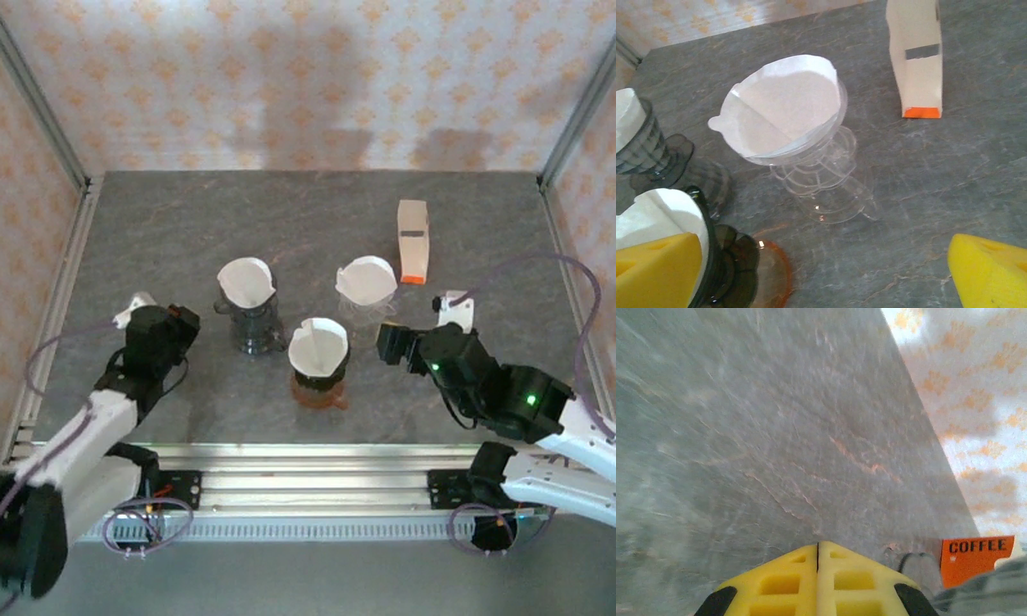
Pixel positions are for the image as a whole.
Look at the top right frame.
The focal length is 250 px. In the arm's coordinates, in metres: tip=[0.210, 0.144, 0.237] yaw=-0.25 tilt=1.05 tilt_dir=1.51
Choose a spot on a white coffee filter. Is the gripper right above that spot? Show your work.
White coffee filter: pixel (789, 105)
Where the gripper would land: (888, 287)
Error right in the image ≈ -0.059 m
Error up in the image ≈ 0.148 m
Image right, in the arm's axes = (cos(yaw), sin(yaw)) = (cos(-0.25), sin(-0.25)) = (0.969, -0.247)
Image up, in the arm's axes = (-sin(yaw), cos(yaw)) = (0.247, 0.969)
Move = error right × image right + error up × image up = -0.059 × (0.969, -0.247) + 0.148 × (0.247, 0.969) = (-0.021, 0.158) m
New position = tip + move = (0.210, 0.144) + (-0.021, 0.158) = (0.189, 0.302) m
Length of the move = √((-0.021)² + 0.158²) = 0.159 m
Lined up (within 0.02 m)? 0.159 ≥ 0.02, so no
